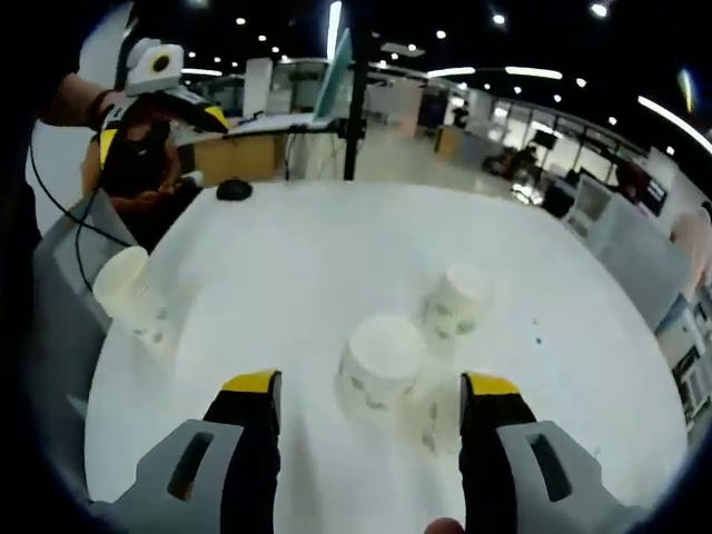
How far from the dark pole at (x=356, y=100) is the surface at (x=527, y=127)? 518.2 cm
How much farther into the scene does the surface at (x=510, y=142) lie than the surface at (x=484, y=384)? 373.1 cm
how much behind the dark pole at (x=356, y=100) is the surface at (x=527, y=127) 290.5 cm
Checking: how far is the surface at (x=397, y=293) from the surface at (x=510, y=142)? 539.2 cm
